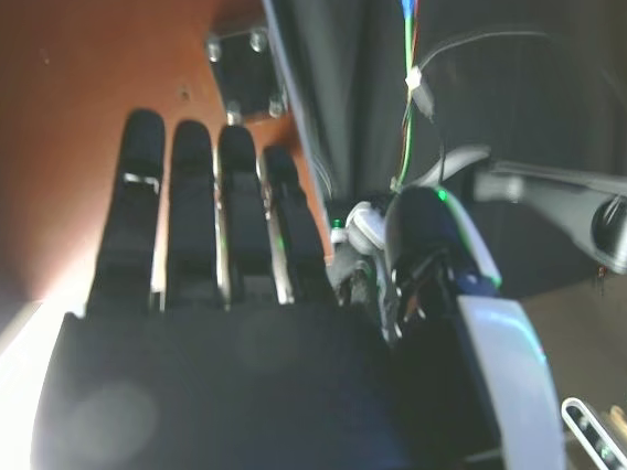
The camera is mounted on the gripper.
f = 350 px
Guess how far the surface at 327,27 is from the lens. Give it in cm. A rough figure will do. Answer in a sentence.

It's about 70 centimetres away.

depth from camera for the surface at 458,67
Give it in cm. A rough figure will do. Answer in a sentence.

That's 78 centimetres.

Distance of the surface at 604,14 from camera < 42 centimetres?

No

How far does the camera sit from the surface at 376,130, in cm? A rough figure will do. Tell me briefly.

Maybe 81 centimetres.

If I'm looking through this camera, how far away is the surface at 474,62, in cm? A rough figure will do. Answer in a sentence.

The camera is 78 centimetres from the surface at 474,62.

